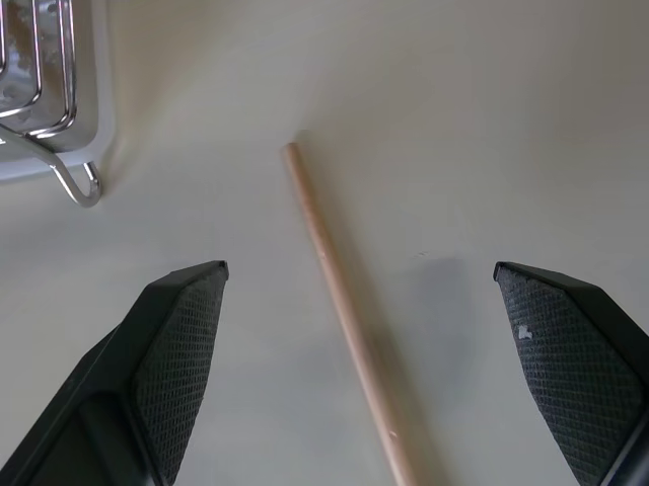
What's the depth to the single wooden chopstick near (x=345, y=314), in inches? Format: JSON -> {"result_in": 5}
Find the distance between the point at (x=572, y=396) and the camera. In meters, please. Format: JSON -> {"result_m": 0.07}
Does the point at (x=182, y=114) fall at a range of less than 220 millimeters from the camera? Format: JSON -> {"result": true}
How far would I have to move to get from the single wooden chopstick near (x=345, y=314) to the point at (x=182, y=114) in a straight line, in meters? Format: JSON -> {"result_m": 0.09}
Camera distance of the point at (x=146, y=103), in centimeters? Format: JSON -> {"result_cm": 14}
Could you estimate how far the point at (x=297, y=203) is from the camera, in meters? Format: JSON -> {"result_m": 0.13}
